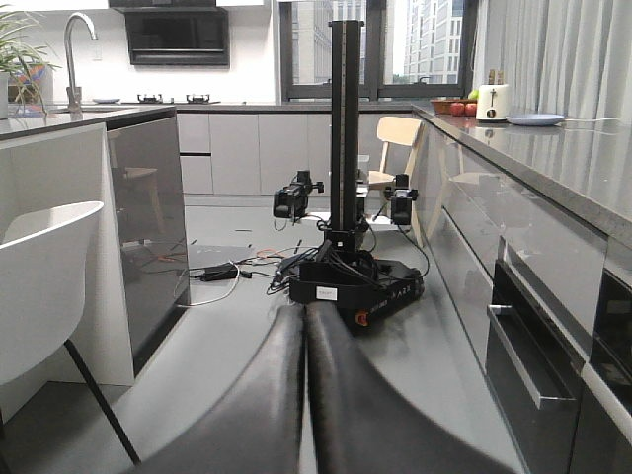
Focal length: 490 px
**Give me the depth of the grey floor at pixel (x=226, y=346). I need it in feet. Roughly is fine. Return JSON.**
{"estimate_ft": 6}

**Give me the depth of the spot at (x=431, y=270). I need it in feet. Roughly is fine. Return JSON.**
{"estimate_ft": 9}

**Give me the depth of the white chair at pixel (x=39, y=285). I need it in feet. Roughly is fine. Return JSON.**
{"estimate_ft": 3}

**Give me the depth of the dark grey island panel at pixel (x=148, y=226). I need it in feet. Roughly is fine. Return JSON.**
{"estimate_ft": 6}

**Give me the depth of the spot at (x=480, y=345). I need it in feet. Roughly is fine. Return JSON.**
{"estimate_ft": 6}

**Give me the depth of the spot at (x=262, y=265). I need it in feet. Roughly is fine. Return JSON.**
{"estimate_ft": 9}

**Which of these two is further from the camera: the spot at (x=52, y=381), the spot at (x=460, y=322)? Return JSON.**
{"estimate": "spot at (x=460, y=322)"}

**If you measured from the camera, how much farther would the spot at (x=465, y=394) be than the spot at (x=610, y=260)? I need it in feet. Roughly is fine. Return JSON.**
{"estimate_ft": 3}

